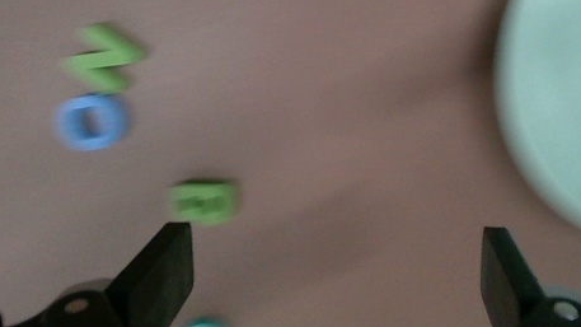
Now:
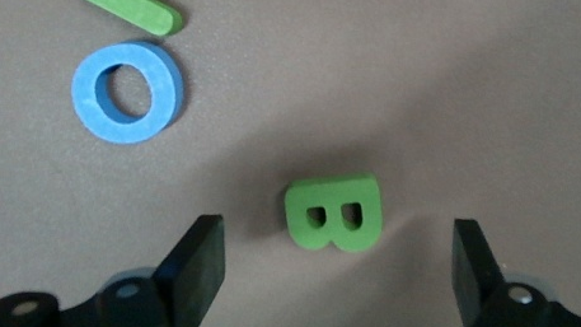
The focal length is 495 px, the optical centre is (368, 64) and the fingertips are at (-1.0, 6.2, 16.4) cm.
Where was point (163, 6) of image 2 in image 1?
[114, 77]
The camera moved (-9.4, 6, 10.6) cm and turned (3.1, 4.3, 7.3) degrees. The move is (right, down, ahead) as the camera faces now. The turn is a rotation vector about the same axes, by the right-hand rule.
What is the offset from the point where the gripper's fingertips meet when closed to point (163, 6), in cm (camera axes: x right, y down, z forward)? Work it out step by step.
In image 1: (114, 77)
Lens distortion: small
Corrected for the turn = (114, 77) rotated by (-3.1, -4.3, -7.3) degrees = (70, 141)
Disparity in y = 141 - 6 = 135 px
Pixels from centre = 141 - 64 = 77 px
Depth = (focal length * move down - pixels from centre * move ahead) / disparity = (495 * 6 - 77 * 10.6) / 135 = (2970 - 816.2) / 135 = 2153.8 / 135 = 16.0 cm
Right of the camera = (x - centre x) * depth / focal length = (163 - 368) * 16.0 / 495 = -6.6 cm
Down from the camera = (y - centre y) * depth / focal length = (6 - 64) * 16.0 / 495 = -1.9 cm
From the fingertips = (right, down, depth) - fingertips = (-6.6, -1.9, 16.0) - (-1.0, 6.2, 16.4) = (-5.6, -8.1, -0.4) cm
Between the fingers? no
